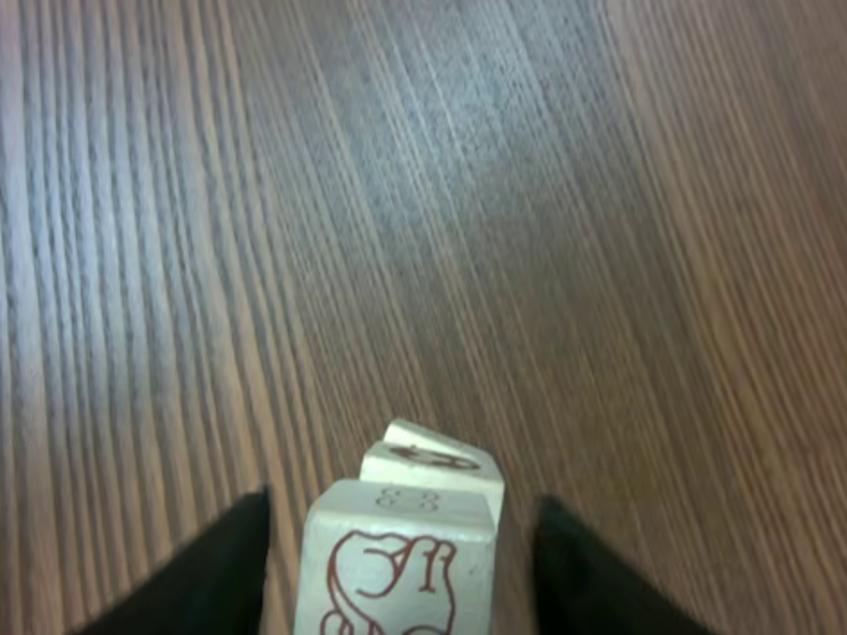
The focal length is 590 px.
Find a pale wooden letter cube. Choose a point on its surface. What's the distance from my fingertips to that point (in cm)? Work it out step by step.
Where the fingertips would meet: pixel (399, 523), depth ≈ 9.5 cm
Pale wooden letter cube: pixel (396, 578), depth ≈ 8.9 cm
Forward = object depth − fingertip depth = 8.9 − 9.5 = -0.6 cm
Right of the fingertips ≈ 0.0 cm
Down from the fingertips ≈ 0.6 cm
Distance = √(forward² + right² + down²) = √((-0.6)² + 0.0² + 0.6²) = 0.8 cm
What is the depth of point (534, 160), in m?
0.19
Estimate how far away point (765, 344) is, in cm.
17.7
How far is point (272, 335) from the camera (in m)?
0.19
